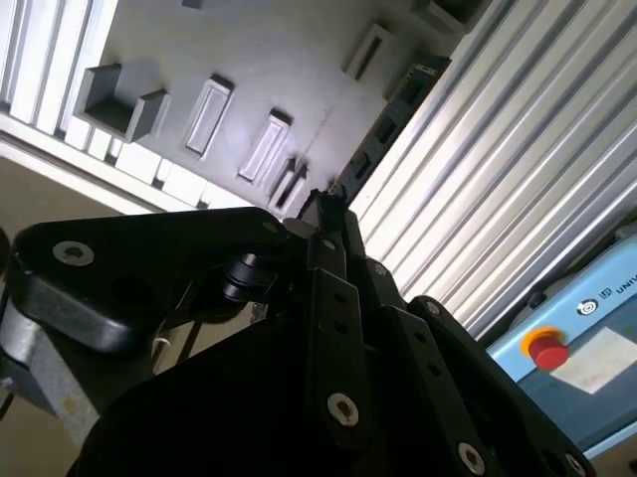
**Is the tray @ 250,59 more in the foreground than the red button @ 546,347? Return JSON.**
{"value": true}

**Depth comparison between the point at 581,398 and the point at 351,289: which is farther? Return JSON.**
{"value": "point at 581,398"}

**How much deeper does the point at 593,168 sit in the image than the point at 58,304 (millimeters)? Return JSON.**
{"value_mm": 249}

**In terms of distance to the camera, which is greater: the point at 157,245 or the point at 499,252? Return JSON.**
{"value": "point at 499,252"}

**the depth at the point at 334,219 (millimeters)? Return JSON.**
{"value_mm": 145}

